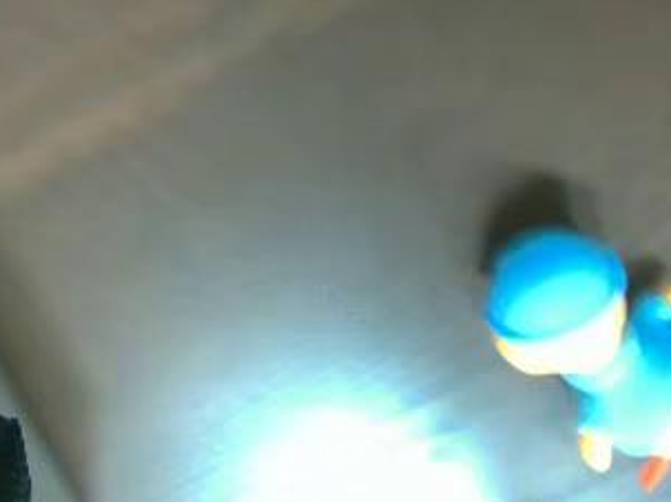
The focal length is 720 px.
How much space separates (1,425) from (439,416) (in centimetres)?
24.0

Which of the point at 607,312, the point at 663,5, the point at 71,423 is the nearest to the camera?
the point at 607,312

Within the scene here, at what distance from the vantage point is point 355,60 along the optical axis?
0.946 ft

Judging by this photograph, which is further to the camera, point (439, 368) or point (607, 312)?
point (439, 368)

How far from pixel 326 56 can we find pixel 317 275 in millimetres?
90

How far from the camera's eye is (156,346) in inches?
12.15

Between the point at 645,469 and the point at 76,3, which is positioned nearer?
the point at 76,3

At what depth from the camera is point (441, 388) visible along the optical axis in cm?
31.1

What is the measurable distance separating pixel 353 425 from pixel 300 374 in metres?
0.032

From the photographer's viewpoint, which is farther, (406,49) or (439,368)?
(439,368)

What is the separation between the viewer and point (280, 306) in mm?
305

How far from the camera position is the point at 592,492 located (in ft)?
1.045

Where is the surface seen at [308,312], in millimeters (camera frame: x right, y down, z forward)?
(-11, 26, 306)

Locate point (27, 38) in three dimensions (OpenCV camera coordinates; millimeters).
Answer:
(-123, -86, 288)

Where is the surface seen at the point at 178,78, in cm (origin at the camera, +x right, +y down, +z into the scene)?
(-6.3, -7.0, 29.0)

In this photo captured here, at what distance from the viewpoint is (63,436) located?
316mm

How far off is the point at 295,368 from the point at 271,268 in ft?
0.145

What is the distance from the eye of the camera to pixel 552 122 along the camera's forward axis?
0.957 ft

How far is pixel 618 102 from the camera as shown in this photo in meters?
0.290

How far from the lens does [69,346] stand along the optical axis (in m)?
0.309

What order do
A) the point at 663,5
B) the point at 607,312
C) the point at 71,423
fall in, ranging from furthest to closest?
1. the point at 71,423
2. the point at 663,5
3. the point at 607,312

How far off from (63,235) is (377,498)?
0.176m

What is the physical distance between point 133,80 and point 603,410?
226 millimetres
